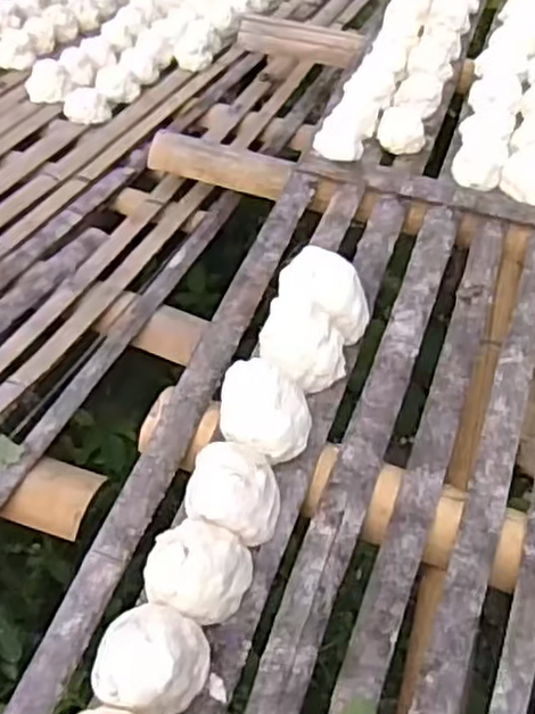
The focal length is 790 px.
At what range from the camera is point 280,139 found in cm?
137.4

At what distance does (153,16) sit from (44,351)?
0.88 metres

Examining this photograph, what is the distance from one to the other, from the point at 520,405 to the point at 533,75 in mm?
588

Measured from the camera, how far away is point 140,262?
3.707 feet

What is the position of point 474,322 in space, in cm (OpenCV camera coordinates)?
(24.9, -4.1, 96.2)

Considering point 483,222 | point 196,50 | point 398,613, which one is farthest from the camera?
point 196,50

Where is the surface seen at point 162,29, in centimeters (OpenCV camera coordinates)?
(-20.3, -63.3, 152.0)

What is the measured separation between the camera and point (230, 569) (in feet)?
2.36

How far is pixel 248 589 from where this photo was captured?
0.74 metres

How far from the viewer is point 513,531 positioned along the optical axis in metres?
0.80

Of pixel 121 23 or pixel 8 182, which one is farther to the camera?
pixel 121 23

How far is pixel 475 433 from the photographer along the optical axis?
907 millimetres

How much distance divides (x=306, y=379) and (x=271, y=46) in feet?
2.49

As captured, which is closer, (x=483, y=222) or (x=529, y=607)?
(x=529, y=607)

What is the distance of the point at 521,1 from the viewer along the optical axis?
132.6 cm

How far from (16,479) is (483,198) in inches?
27.02

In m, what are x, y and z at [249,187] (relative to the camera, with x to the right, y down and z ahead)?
(-0.026, -0.250, 1.168)

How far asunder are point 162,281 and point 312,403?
33.5 cm

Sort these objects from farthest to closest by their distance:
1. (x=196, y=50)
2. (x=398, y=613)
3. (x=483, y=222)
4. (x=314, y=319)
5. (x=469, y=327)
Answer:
1. (x=196, y=50)
2. (x=483, y=222)
3. (x=469, y=327)
4. (x=314, y=319)
5. (x=398, y=613)

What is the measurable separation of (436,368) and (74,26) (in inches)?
41.05

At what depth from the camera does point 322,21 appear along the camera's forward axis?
1.69m

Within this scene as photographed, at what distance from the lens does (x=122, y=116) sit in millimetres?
1368

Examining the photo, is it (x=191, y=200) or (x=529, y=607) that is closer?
(x=529, y=607)
